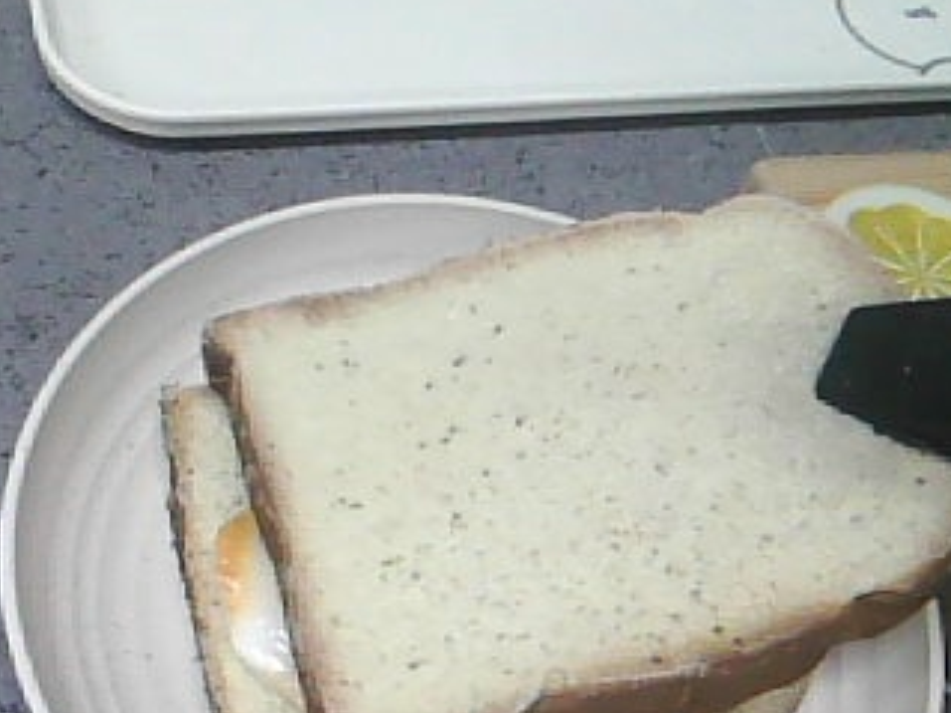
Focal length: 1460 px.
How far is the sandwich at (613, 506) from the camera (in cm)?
29.0
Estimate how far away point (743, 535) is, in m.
0.281
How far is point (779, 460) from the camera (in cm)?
28.8
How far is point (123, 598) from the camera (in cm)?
31.1
